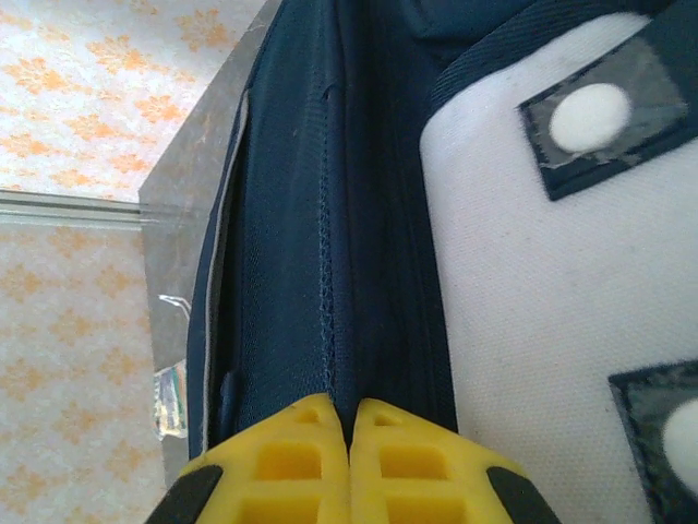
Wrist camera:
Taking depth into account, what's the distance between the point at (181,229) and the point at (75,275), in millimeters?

I'd say 260 millimeters.

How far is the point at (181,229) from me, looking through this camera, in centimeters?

Close to 56.4 centimeters.

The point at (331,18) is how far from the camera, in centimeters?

About 13.8 centimeters.

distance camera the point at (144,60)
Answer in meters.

Roughly 0.456 meters from the viewpoint.

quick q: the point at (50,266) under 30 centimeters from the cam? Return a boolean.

False

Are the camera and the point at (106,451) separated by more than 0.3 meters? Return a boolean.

True

